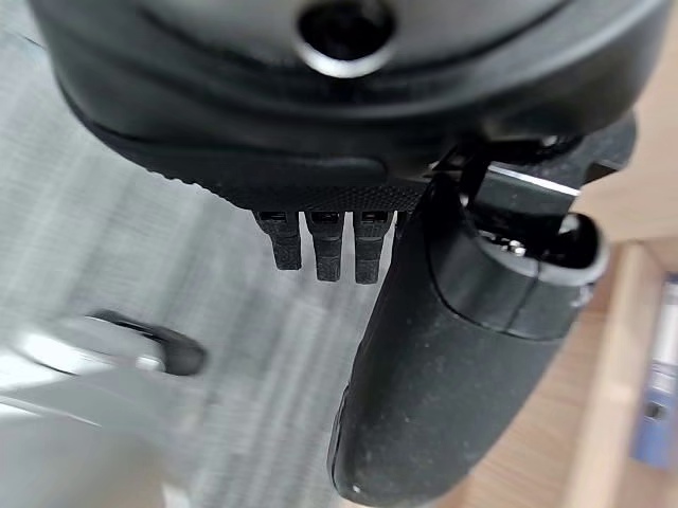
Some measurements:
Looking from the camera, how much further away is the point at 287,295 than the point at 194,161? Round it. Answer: 52 centimeters
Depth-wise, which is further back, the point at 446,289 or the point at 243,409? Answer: the point at 243,409
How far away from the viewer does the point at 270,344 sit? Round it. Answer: 57 centimeters
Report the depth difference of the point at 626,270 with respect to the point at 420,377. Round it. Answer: 28 centimeters
